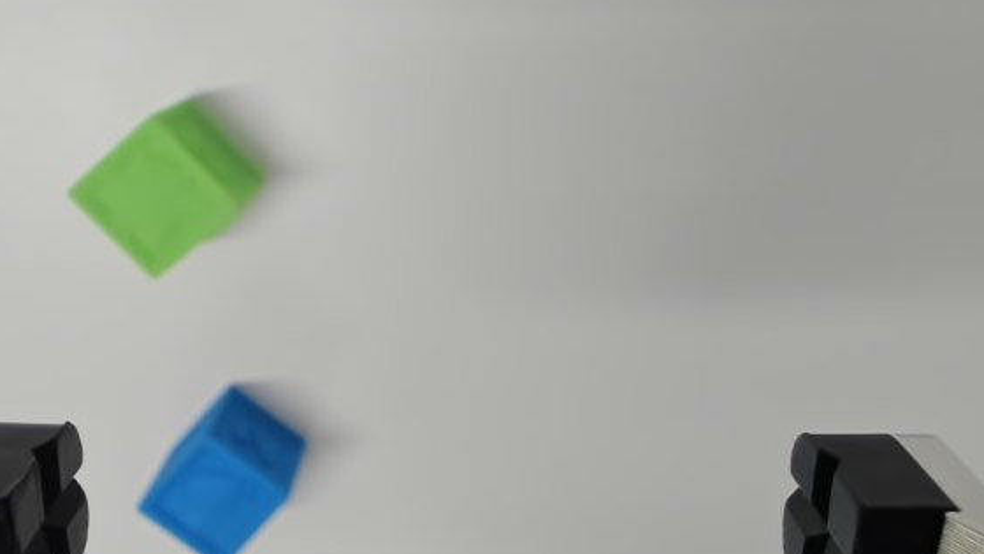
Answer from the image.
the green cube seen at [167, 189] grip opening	80 mm
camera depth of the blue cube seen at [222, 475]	433 mm
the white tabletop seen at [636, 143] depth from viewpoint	441 mm
